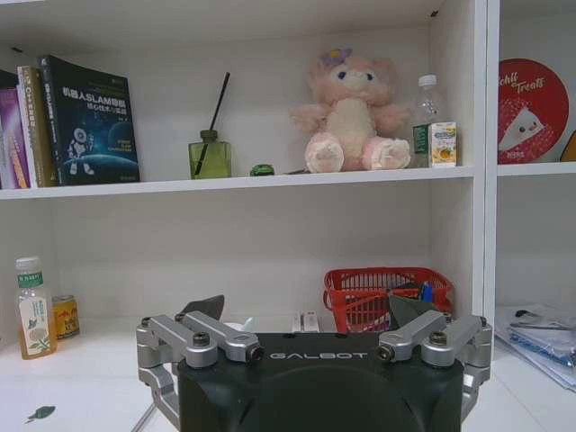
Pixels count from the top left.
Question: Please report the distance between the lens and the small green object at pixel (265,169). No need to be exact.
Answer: 67 cm

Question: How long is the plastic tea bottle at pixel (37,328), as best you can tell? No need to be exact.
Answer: 20 cm

